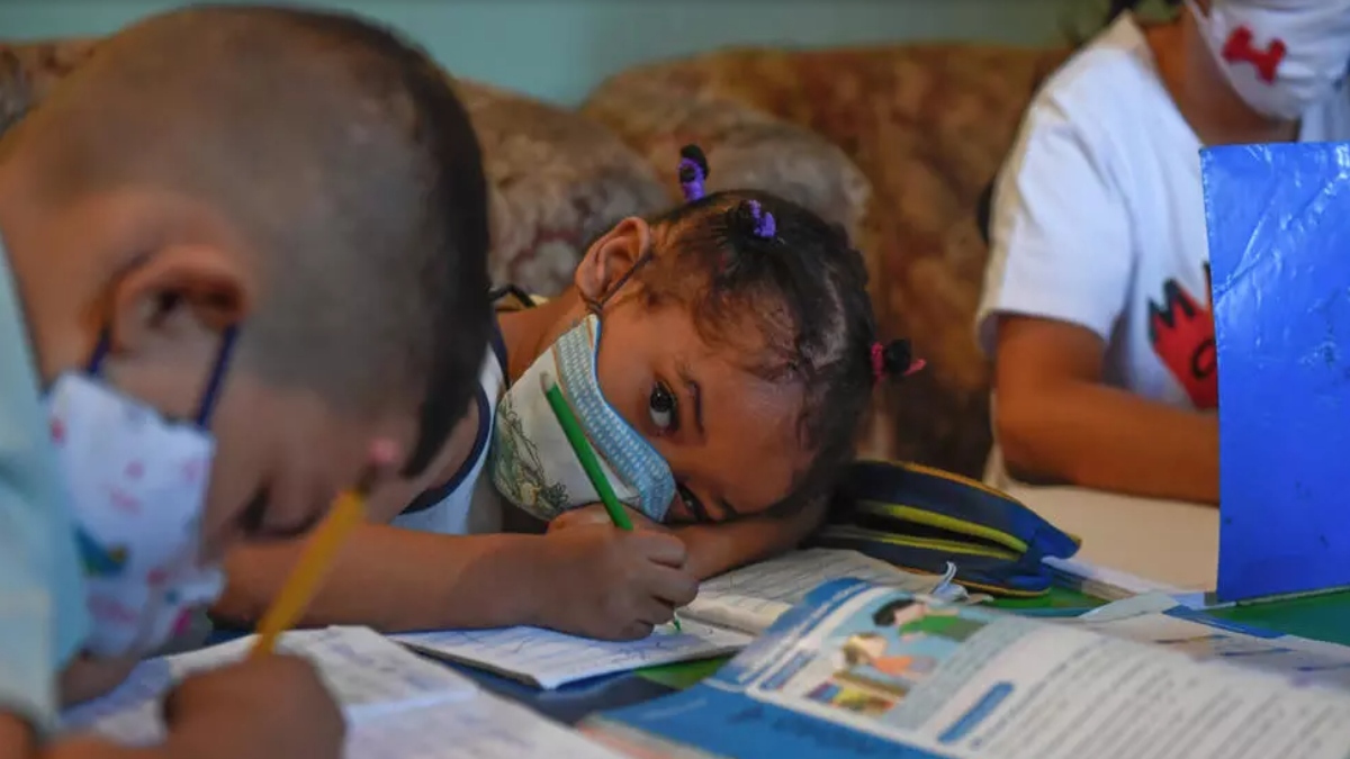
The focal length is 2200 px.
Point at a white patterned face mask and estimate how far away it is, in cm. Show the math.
Position in the image: (136, 508)
Opposite edges: (104, 337), (153, 649)
Apparent size = √((153 - 104)² + (649 - 337)²) = 316 px
Physical size ≈ 12.6 cm
Distance = focal length × physical size / apparent size = 2200 × 12.6 / 316 = 87.7 cm
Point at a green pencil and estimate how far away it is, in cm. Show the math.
Position in the image: (587, 459)
Opposite edges: (545, 378), (680, 630)
Apparent size = √((680 - 545)² + (630 - 378)²) = 286 px
Physical size ≈ 15.4 cm
Distance = focal length × physical size / apparent size = 2200 × 15.4 / 286 = 118.5 cm
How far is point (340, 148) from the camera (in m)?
0.88
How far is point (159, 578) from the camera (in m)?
0.92
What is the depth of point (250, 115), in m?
0.87
